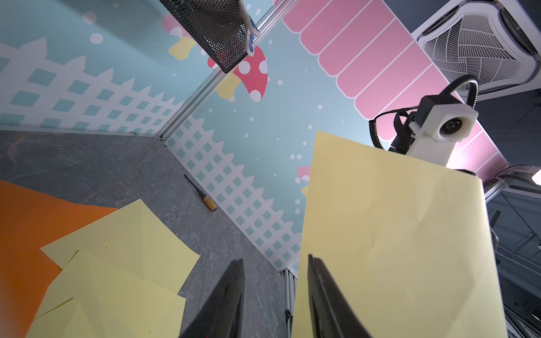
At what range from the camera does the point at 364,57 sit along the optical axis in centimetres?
70.5

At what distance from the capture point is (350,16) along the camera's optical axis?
69.6 centimetres

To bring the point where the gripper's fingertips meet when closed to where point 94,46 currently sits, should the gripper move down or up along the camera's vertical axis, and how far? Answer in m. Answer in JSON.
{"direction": "up", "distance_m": 0.263}

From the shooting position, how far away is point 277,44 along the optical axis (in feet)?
2.379

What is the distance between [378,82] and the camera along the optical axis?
2.327 feet

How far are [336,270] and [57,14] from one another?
0.501 m

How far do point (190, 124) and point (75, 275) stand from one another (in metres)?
0.597

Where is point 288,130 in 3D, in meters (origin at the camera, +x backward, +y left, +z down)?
(-0.752, -0.063, -0.123)

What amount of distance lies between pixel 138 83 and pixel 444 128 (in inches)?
25.29

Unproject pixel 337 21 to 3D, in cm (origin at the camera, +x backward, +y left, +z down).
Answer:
(-70.2, -23.8, -49.6)

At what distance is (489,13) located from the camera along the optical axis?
1.273 metres

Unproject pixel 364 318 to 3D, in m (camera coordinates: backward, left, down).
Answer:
(-0.118, -0.057, 0.091)

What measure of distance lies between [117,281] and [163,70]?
0.492 meters

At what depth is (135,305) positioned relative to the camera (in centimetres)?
29.5

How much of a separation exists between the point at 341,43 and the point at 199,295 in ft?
2.800

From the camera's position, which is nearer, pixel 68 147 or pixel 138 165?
pixel 68 147

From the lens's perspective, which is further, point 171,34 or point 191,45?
point 191,45

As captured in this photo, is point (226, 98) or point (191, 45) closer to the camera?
point (191, 45)

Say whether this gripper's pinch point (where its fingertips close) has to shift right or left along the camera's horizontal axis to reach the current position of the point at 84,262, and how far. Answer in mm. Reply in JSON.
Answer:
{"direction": "left", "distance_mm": 282}

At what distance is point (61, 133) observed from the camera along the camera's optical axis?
1.296 feet

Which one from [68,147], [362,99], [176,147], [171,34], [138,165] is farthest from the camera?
[176,147]

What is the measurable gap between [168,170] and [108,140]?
0.169 m

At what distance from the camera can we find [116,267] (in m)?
0.309

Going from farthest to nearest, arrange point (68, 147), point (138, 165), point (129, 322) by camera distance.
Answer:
point (138, 165), point (68, 147), point (129, 322)

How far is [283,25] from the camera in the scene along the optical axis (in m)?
0.717

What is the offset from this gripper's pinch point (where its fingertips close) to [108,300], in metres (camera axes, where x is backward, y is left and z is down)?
(-0.177, 0.239, 0.134)

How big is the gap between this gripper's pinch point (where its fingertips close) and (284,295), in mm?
679
